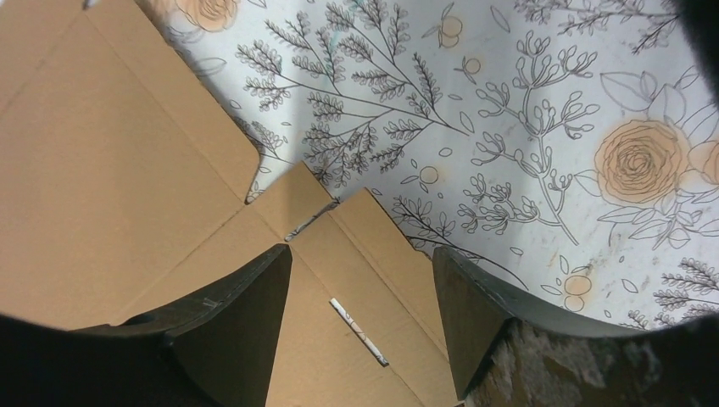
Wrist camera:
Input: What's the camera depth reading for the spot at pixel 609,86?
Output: 16.4 centimeters
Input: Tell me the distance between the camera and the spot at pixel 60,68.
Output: 20.1 centimeters
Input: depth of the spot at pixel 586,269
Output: 18.3 centimeters
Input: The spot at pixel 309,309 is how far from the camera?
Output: 20.9 centimeters
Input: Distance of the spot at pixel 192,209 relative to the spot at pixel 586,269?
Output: 21.2 centimeters
